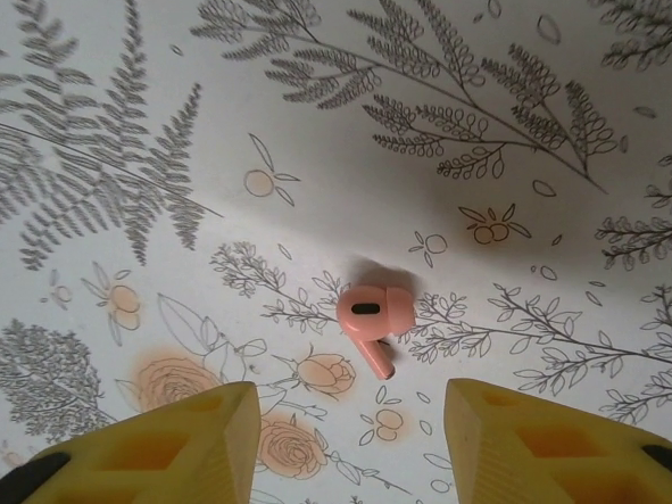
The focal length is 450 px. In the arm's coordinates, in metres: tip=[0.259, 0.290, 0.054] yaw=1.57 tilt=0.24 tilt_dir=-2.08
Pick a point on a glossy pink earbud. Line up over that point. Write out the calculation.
Glossy pink earbud: pixel (372, 313)
Going straight down, the gripper lands at: (374, 324)
Offset right in the picture: about 0.000 m
Offset up in the picture: about 0.003 m
Picture right, in the arm's axes = (cos(yaw), sin(yaw)) = (cos(1.57), sin(1.57)) = (0.001, 1.000)
Picture up, in the arm's axes = (-sin(yaw), cos(yaw)) = (-1.000, 0.001)
Move = offset right * picture right + offset up * picture up = 0.000 * (0.001, 1.000) + 0.003 * (-1.000, 0.001) = (-0.003, 0.000) m
Goal = tip + move = (0.259, 0.290) + (-0.003, 0.000) = (0.256, 0.290) m
Distance to move = sqrt((-0.003)^2 + 0.000^2) = 0.003 m
Lined up before the move (within 0.02 m)? 0.003 < 0.02, so yes
